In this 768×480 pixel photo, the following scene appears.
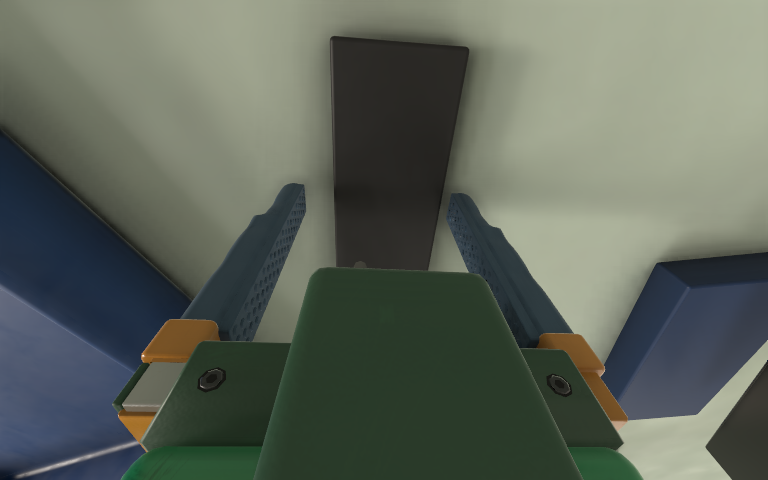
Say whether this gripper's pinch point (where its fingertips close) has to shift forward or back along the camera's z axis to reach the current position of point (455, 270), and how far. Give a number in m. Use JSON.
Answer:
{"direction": "forward", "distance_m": 0.047}

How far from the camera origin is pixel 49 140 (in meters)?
0.156

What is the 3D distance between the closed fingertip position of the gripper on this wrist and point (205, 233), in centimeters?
11.6

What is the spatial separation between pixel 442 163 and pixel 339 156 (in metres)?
0.053

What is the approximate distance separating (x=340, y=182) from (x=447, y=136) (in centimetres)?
5.9

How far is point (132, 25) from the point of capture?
0.131 metres

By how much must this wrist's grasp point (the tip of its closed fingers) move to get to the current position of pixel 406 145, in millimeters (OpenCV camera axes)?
(15, -25, -21)

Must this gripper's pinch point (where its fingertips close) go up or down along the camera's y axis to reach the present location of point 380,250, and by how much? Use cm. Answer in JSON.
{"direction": "down", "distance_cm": 2.8}

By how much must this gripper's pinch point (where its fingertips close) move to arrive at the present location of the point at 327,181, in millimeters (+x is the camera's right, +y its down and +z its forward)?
(-30, -13, 7)

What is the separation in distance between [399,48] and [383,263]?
0.114 m

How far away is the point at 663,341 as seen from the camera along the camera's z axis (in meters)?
0.222

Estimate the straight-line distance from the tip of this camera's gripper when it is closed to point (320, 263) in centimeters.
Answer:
6.9

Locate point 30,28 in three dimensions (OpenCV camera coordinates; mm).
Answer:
(-157, -94, 131)

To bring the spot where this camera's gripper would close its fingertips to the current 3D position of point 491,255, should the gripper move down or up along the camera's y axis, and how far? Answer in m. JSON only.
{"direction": "down", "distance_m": 0.028}

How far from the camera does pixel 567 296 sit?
23.2 centimetres

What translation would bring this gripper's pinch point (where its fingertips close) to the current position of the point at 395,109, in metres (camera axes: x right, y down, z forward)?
(0.009, -0.039, -0.030)

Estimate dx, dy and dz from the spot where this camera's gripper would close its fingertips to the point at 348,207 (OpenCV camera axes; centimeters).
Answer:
(-1.6, 0.4, -0.4)

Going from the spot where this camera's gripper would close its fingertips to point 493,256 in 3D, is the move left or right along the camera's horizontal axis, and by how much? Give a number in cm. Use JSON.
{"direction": "right", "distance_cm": 4.6}

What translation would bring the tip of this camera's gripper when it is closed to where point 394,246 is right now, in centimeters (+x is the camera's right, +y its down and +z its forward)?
(1.0, 2.6, 1.2)

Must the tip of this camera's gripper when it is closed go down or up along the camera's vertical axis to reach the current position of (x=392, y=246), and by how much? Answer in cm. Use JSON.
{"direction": "down", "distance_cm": 2.6}
